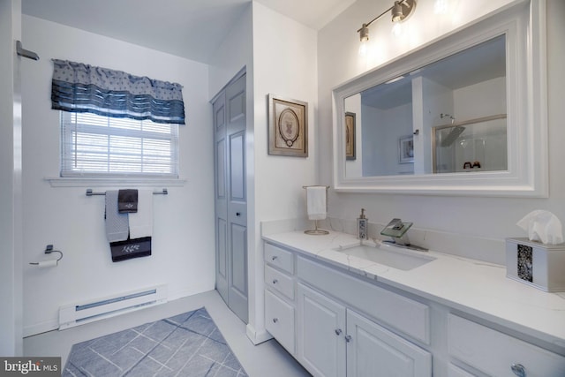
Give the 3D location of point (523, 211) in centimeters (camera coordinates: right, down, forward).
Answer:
(104, 10, 100)

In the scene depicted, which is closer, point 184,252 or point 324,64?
point 324,64

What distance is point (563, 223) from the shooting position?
2.95 ft

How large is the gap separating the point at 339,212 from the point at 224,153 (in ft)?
4.10

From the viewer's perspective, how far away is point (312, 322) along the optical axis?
4.28 feet

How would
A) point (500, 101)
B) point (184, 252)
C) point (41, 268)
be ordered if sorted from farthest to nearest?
1. point (184, 252)
2. point (41, 268)
3. point (500, 101)

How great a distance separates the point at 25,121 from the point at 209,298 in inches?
88.2

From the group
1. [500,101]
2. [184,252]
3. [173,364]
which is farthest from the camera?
[184,252]

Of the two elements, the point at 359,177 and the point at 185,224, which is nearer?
the point at 359,177

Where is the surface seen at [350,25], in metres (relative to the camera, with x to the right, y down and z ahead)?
(0.52, -1.25, 1.76)

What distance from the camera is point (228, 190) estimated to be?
2240mm

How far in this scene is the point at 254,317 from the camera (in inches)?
70.2

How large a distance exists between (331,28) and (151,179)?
7.12 feet

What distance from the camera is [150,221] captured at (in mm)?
2242

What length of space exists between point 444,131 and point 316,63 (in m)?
1.31

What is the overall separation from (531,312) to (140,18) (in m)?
2.87

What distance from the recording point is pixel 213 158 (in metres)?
2.68

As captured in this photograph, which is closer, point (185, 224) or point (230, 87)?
point (230, 87)

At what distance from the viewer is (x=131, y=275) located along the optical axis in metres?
2.25

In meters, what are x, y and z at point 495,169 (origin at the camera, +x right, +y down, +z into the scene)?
(0.97, -0.08, 1.05)

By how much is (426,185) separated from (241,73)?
1.62m

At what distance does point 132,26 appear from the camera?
6.61 ft

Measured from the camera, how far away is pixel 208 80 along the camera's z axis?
2.63 meters
